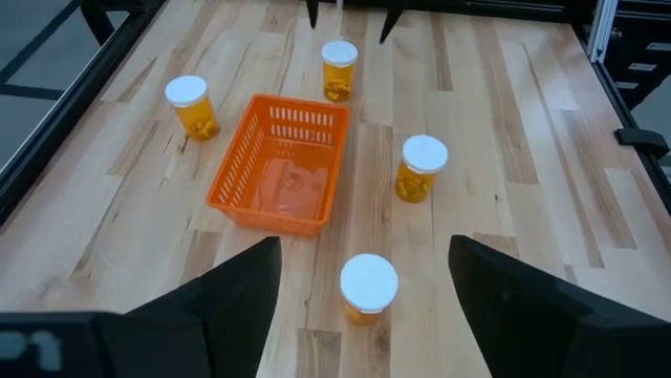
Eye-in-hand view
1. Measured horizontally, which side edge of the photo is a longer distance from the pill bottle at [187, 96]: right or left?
right
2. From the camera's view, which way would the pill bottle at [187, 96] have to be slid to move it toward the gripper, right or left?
right
